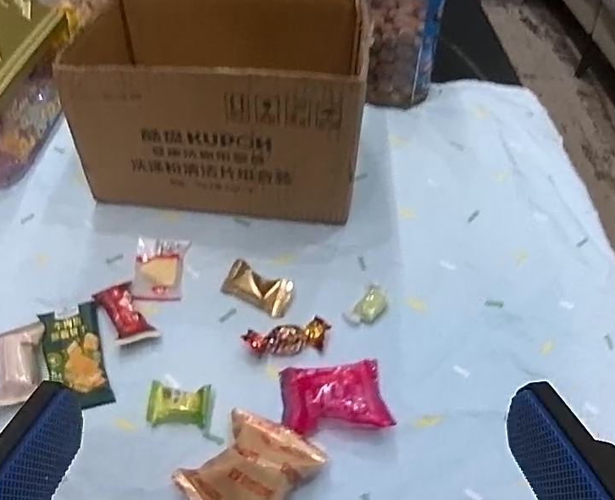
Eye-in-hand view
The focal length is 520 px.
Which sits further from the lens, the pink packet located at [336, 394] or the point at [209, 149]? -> point at [209, 149]
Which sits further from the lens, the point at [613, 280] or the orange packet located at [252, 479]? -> point at [613, 280]
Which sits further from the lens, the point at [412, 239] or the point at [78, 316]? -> point at [412, 239]
